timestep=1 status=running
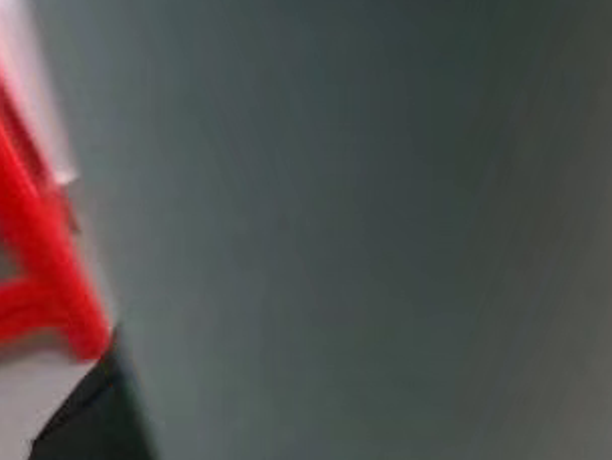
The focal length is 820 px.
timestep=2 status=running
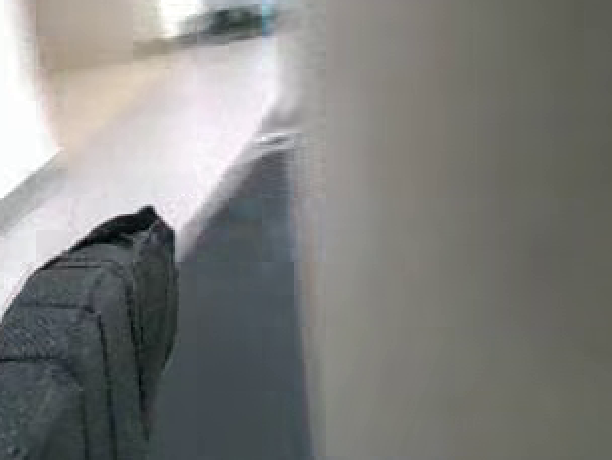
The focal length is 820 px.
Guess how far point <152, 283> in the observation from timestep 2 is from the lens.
approx. 3.7 inches
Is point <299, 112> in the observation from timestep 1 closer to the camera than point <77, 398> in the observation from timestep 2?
yes
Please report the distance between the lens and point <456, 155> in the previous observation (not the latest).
approx. 1.7 inches
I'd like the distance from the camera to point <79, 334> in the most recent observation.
approx. 3.0 inches
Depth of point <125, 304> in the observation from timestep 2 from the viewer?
approx. 3.4 inches
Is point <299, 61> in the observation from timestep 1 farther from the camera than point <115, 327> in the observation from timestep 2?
no
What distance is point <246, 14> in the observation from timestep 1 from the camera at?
approx. 1.6 inches
